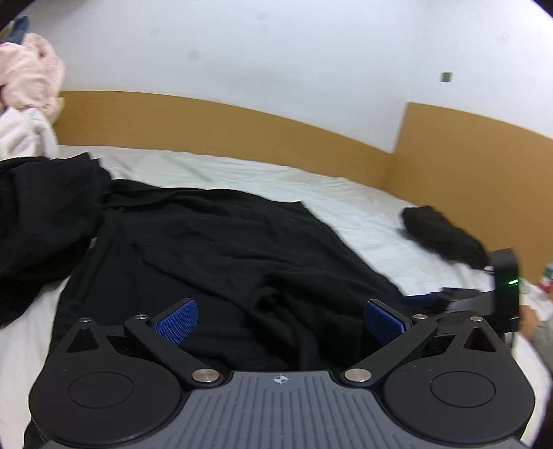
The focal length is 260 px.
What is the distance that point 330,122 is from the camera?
3.604ft

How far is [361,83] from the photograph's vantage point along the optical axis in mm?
1054

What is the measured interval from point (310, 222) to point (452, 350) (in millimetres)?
460

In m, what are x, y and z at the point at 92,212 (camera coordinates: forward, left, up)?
(0.256, 0.228, 0.017)

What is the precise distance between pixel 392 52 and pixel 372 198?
81.5 cm

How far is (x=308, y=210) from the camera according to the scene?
592 mm

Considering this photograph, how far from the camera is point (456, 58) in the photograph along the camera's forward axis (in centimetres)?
84.1

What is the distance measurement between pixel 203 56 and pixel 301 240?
0.836m

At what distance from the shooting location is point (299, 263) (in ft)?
1.178

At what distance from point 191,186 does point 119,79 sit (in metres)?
0.612

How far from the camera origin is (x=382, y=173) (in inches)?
50.92

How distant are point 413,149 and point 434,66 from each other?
512 millimetres

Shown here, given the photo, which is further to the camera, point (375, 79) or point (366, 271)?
point (375, 79)

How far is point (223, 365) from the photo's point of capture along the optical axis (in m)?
0.179

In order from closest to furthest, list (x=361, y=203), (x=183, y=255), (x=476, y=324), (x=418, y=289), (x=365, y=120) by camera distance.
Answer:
1. (x=476, y=324)
2. (x=183, y=255)
3. (x=418, y=289)
4. (x=361, y=203)
5. (x=365, y=120)

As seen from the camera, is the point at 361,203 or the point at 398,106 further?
the point at 398,106

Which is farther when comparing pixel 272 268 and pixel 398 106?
pixel 398 106

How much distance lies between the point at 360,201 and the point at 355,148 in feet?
1.291

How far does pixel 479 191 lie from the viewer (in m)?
0.795

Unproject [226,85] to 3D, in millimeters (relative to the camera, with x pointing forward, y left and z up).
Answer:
(888, 196, 548)

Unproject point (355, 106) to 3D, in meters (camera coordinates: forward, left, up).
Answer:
(1.098, -0.374, 0.575)

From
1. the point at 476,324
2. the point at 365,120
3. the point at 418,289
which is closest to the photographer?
the point at 476,324

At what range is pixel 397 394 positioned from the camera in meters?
0.046
